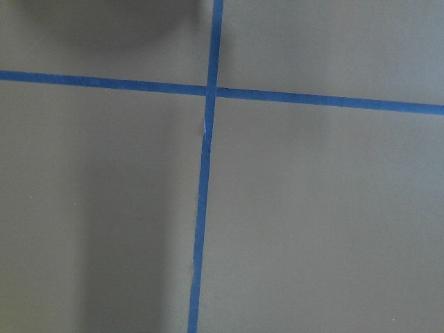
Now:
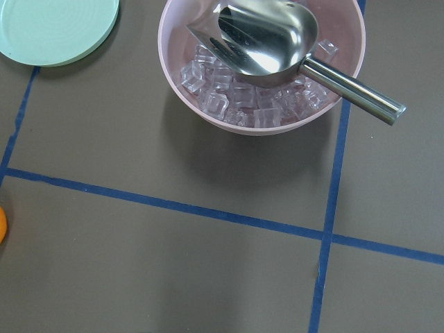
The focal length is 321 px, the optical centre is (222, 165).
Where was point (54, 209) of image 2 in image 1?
out of view
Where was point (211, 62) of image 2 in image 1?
out of view
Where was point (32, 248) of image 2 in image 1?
out of view
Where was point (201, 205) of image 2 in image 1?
[69, 73]
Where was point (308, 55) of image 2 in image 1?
out of view
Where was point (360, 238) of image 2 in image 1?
[246, 88]
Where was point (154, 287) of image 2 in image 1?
[31, 168]
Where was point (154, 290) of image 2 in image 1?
[31, 170]
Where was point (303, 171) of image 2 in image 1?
[180, 20]
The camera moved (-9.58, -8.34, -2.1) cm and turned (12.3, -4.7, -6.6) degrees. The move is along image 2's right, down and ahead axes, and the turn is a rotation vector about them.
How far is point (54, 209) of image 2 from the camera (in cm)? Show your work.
Match in image 1: out of view, so can't triangulate
Depth by eye ≈ 38.3 cm
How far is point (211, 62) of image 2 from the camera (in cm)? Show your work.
Match in image 1: out of view, so can't triangulate
Depth by eye ≈ 35.7 cm
